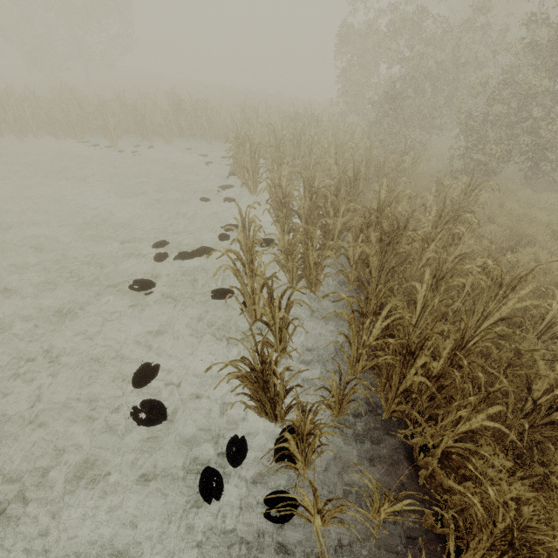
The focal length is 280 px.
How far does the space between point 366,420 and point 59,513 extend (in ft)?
12.9

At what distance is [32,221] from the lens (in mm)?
8141

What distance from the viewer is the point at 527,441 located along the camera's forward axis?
330 centimetres

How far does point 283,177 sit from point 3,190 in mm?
9740

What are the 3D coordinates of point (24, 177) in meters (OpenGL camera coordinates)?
(-9.46, 3.78, -10.38)

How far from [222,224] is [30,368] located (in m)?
5.48

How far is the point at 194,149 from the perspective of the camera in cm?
1364

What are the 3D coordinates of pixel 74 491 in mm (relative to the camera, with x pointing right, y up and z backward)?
(-2520, -2617, -3439)

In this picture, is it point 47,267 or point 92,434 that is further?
point 47,267

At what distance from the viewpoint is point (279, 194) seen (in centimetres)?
710

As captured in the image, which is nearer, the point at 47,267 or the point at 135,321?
the point at 135,321

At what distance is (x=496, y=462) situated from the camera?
284 centimetres

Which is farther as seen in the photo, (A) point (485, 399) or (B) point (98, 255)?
(B) point (98, 255)

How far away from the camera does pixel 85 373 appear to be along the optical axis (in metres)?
4.62

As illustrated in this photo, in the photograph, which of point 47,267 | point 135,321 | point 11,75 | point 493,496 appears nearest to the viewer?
point 493,496

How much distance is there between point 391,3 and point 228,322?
13.3 m

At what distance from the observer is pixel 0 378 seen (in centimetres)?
451

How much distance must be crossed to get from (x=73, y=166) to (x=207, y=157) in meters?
5.38

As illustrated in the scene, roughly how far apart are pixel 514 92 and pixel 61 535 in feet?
46.7

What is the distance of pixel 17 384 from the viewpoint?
445cm

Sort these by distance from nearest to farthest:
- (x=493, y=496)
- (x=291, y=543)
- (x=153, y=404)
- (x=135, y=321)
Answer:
(x=493, y=496) < (x=291, y=543) < (x=153, y=404) < (x=135, y=321)

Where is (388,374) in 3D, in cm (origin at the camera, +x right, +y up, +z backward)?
(152, -133, -388)

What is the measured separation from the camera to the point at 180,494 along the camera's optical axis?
11.1 feet
